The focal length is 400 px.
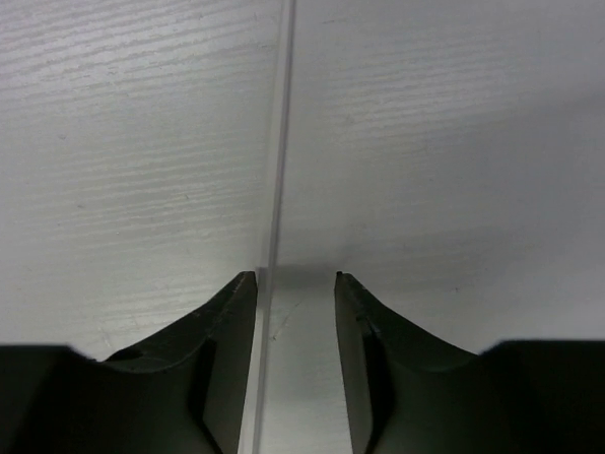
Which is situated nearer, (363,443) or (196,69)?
(363,443)

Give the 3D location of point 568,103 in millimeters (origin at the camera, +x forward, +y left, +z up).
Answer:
(139, -93, 43)

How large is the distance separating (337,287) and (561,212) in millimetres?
89

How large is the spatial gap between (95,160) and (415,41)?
12.0 centimetres

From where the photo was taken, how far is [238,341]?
107mm

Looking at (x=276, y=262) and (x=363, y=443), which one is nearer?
(x=363, y=443)

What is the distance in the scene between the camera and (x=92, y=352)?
0.17 metres

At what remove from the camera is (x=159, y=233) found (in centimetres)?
15.1

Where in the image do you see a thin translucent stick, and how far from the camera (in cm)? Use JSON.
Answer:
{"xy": [282, 137], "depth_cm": 14.2}

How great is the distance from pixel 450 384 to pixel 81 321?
0.16 meters

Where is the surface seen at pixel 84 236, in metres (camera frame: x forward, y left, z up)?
(0.151, 0.084, -0.004)

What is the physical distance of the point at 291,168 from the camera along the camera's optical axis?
0.14 m

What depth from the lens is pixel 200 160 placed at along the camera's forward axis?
144 millimetres

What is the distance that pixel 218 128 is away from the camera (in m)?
0.14

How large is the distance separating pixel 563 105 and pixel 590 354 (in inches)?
5.38

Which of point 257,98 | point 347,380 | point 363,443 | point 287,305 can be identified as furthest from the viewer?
point 287,305

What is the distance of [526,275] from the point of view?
0.515 ft

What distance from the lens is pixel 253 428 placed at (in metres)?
0.18
